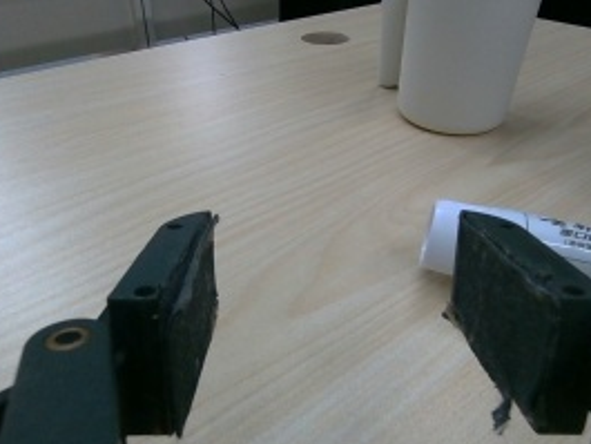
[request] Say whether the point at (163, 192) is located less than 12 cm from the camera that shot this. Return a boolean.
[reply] False
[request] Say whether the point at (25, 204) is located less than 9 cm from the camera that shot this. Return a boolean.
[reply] False
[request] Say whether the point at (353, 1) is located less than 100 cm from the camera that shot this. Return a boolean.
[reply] False
